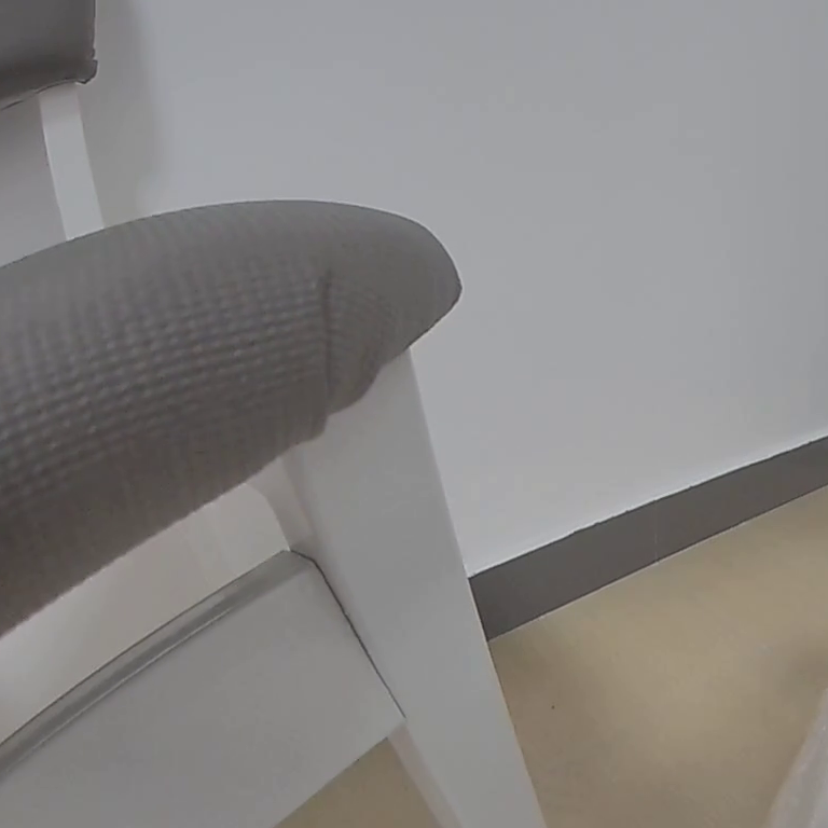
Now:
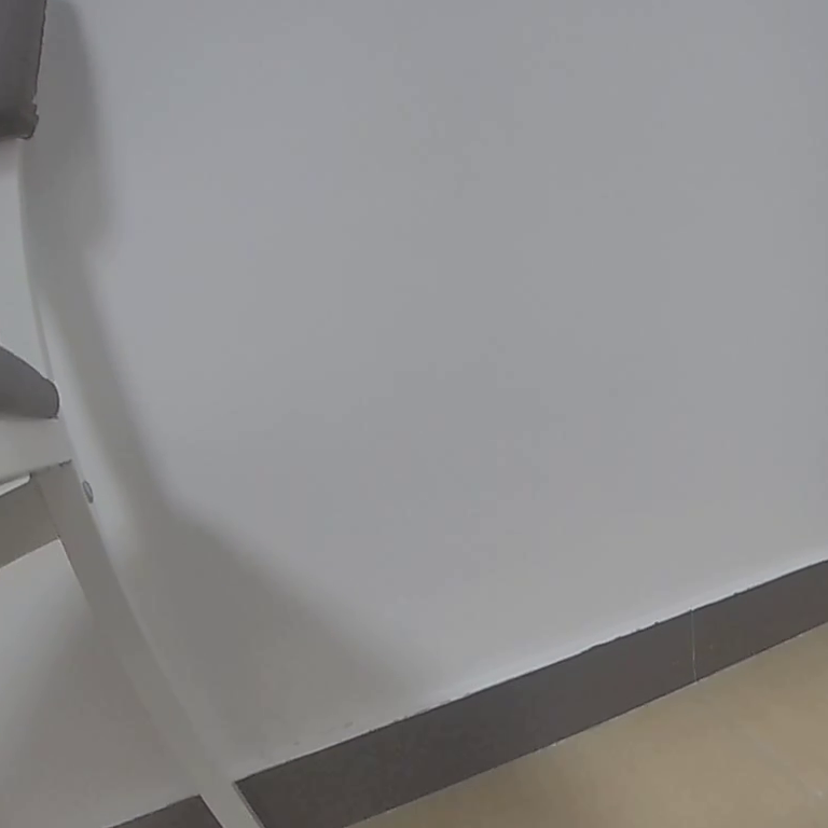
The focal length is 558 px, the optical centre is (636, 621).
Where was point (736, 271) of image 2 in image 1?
[702, 213]
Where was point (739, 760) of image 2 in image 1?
[697, 623]
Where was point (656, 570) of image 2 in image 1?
[626, 466]
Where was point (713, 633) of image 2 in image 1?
[671, 520]
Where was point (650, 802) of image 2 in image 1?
[629, 657]
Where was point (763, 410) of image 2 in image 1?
[718, 331]
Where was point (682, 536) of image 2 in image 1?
[649, 437]
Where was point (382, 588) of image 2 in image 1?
hidden
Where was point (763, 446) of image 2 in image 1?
[717, 362]
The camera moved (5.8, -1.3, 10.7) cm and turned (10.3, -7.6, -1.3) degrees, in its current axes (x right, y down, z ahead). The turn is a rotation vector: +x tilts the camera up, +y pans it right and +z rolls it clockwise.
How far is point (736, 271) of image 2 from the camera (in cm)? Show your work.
In image 1: (702, 213)
Lens distortion: too large to triangulate
Depth ≈ 44.9 cm
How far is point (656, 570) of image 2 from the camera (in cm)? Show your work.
In image 1: (626, 466)
Lens distortion: small
Without the rotation = (626, 466) rotated by (-10.3, 7.6, 1.3) degrees = (702, 570)
Parallax in x = 702 − 656 = 46 px
Pixels from centre = 702 − 636 = 66 px
Depth = (focal length × move right − pixels from centre × move ahead) ÷ parallax = (558 × 5.8 − 66 × 10.7) ÷ 46 = (3236.4 − 706.2) ÷ 46 = 2530.2 ÷ 46 = 55.0 cm
